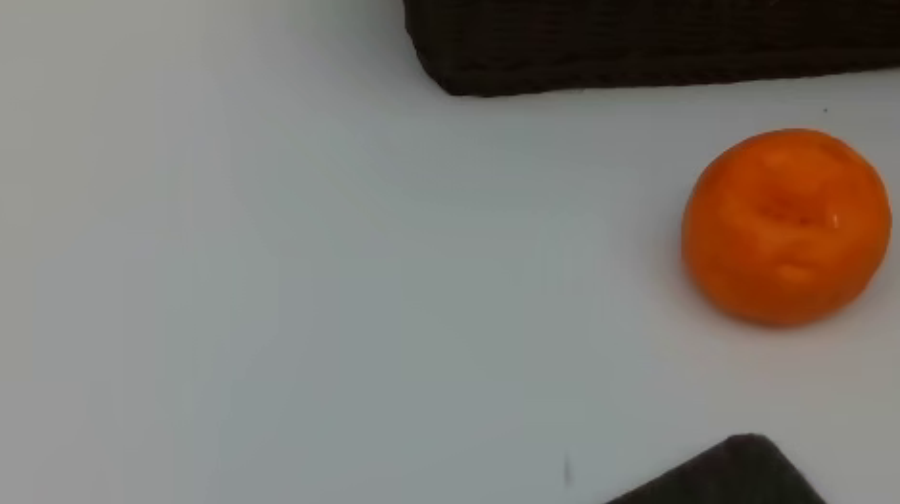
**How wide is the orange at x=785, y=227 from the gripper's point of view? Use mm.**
Around 74 mm across.

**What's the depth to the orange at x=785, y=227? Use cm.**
It's roughly 42.0 cm from the lens.

